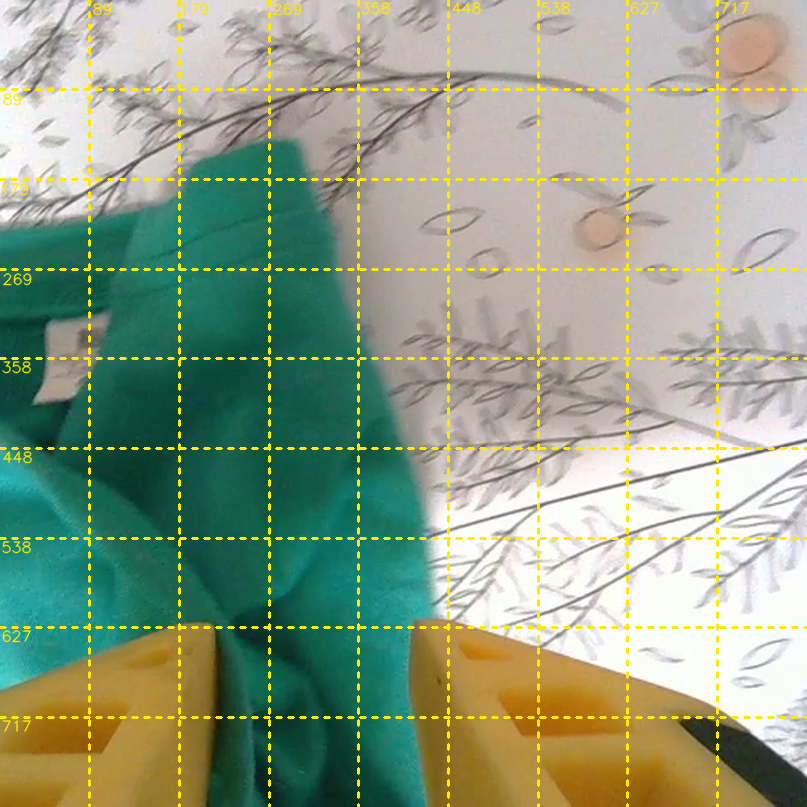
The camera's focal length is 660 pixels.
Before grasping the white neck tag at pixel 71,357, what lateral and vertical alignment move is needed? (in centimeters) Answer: left 5.2 / up 2.0
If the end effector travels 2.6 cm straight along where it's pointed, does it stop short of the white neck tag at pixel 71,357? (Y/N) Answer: Y.
